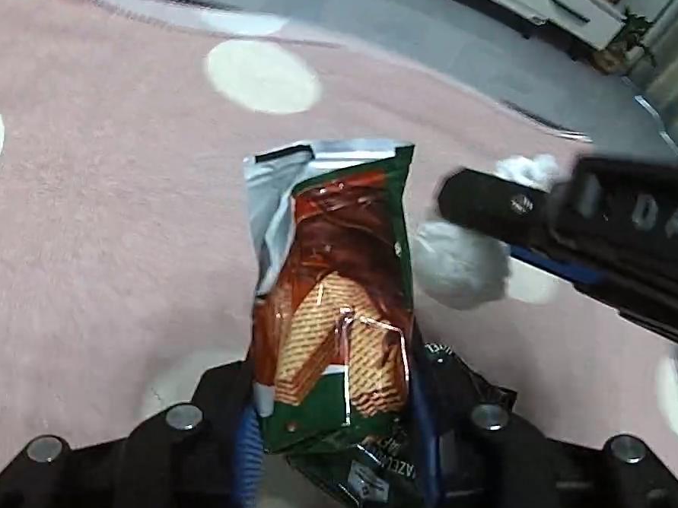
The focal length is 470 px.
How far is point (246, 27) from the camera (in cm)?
29.7
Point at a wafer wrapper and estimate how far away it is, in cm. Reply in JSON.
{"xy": [333, 293], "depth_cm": 9.7}
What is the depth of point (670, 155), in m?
1.885
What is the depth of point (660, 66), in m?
2.055
